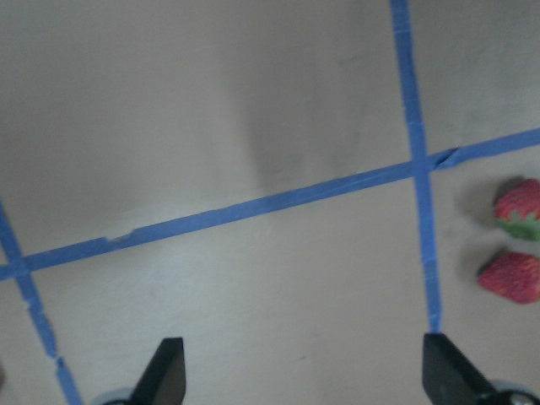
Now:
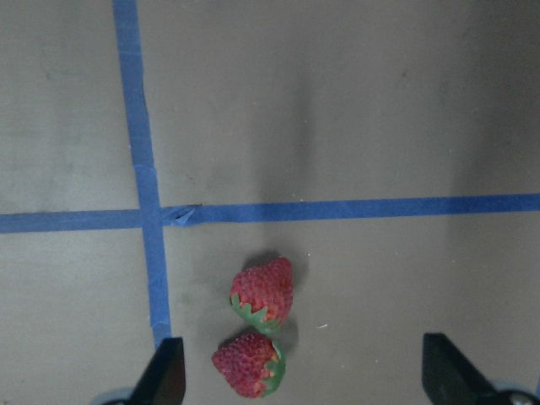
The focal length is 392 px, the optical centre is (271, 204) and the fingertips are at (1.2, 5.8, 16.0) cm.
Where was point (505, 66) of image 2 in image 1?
out of view
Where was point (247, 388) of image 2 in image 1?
[530, 293]
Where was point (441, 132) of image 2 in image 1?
out of view
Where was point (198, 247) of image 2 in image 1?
[459, 184]
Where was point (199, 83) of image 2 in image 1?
[456, 43]
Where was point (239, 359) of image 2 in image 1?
[514, 271]
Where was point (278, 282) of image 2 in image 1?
out of view
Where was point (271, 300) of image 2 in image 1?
out of view
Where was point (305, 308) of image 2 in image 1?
out of view
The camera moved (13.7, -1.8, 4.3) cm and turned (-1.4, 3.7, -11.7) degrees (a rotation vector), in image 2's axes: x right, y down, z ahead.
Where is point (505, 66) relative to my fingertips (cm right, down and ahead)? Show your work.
Match in image 1: out of view, so can't triangulate
Depth by eye ~ 18.5 cm
Right of the camera = (x - centre x) * depth / focal length = (505 - 271) * 18.5 / 392 = 11.0 cm
Down from the camera = (y - centre y) * depth / focal length = (66 - 204) * 18.5 / 392 = -6.5 cm
From the fingertips = (right, down, depth) - fingertips = (11.0, -6.5, 18.5) - (1.2, 5.8, 16.0) = (9.8, -12.3, 2.5) cm
Between the fingers? no
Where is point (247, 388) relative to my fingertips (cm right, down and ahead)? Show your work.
Match in image 1: (530, 293)
Lens distortion: small
With the camera's turn undone = (530, 293) rotated by (1.4, -3.7, 11.7) degrees = (473, 326)
Parallax in x = 473 - 247 = 226 px
Pixels from centre = 473 - 271 = 202 px
Depth = (focal length * move right - pixels from centre * move ahead) / parallax = (392 * 13.7 - 202 * 4.3) / 226 = (5370.4 - 868.6) / 226 = 4501.8 / 226 = 19.9 cm
Right of the camera = (x - centre x) * depth / focal length = (247 - 271) * 19.9 / 392 = -1.2 cm
Down from the camera = (y - centre y) * depth / focal length = (388 - 204) * 19.9 / 392 = 9.3 cm
From the fingertips = (right, down, depth) - fingertips = (-1.2, 9.3, 19.9) - (1.2, 5.8, 16.0) = (-2.4, 3.5, 3.9) cm
Between the fingers? no
